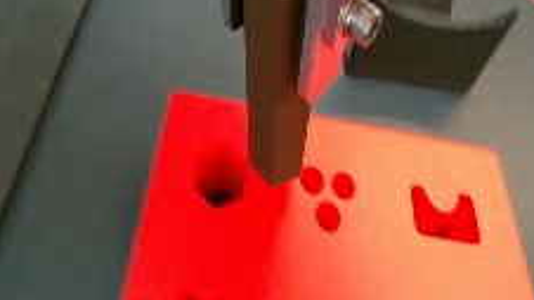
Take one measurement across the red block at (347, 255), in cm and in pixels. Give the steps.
Physical span ≈ 23.1 cm
Edges: (133, 255), (523, 255)
Span in the image = 523 - 133 = 390 px
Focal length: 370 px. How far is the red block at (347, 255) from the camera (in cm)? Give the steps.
Depth = focal length · physical span / span in the image = 370 · 23.1 / 390 = 21.9 cm
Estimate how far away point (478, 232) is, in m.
0.229
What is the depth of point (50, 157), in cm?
27.7
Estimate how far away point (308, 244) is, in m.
0.213
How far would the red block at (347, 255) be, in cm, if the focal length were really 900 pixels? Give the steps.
Depth = focal length · physical span / span in the image = 900 · 23.1 / 390 = 53.3 cm
